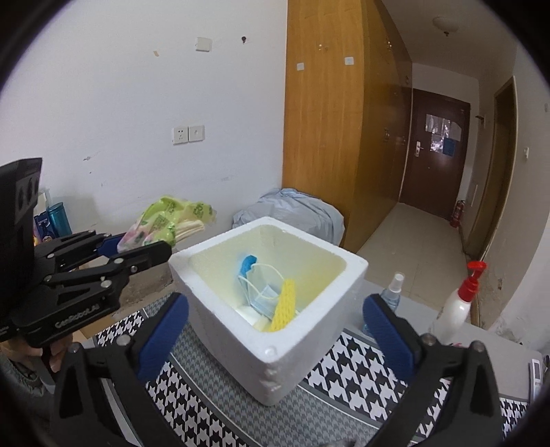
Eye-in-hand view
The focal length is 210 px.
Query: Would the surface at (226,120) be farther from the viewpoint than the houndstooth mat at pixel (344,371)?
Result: Yes.
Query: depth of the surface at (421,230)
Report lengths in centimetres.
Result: Approx. 232.7 cm.
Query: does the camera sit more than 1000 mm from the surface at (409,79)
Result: Yes.
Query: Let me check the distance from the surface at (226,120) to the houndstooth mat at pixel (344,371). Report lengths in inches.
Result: Approx. 48.5 in.
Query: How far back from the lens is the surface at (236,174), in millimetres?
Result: Approx. 1265 mm.
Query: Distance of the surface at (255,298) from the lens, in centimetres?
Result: Approx. 32.8 cm.
